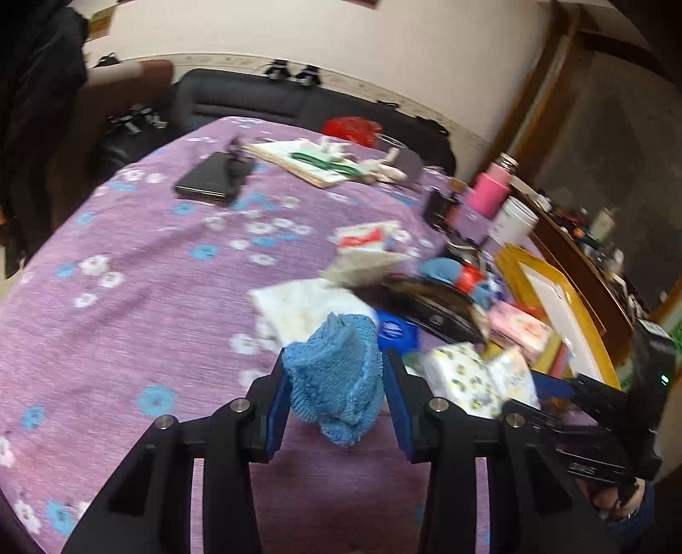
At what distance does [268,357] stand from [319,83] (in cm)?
169.9

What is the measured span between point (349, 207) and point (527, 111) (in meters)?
1.803

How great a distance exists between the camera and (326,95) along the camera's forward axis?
1220 mm

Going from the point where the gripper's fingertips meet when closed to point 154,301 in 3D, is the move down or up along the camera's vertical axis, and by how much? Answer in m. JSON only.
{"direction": "up", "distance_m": 0.024}

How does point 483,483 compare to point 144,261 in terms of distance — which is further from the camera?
point 144,261

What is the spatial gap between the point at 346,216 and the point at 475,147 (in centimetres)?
192.9

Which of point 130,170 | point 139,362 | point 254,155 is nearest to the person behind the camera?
point 139,362

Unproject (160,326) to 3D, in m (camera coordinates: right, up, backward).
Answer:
(-0.124, -0.028, -0.149)

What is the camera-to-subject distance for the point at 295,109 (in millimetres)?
1192

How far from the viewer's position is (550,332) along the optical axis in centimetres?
21.8

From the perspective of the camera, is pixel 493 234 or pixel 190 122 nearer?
pixel 493 234

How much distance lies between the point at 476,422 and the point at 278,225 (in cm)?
26.1

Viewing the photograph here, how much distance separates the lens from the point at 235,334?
0.171m

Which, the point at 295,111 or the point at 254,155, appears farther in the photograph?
the point at 295,111

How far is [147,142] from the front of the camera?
2.792 feet

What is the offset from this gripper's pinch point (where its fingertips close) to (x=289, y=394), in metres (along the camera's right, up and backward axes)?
(-0.019, -0.007, 0.037)

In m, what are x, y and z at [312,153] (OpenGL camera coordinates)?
(-0.050, 0.244, -0.434)

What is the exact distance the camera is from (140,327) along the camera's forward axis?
141 millimetres

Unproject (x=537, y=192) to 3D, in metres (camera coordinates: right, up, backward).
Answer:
(1.249, 0.595, -1.226)

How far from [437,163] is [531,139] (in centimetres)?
67.1

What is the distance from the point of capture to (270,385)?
0.087m

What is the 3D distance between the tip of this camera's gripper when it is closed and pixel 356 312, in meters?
0.050

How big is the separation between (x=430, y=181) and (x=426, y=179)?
0.013 metres

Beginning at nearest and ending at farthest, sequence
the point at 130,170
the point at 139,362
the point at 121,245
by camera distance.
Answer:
1. the point at 139,362
2. the point at 121,245
3. the point at 130,170

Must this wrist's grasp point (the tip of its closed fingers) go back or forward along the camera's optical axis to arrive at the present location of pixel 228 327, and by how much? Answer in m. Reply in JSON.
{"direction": "forward", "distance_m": 0.042}

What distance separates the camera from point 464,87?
4.243 feet

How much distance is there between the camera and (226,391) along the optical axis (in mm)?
141
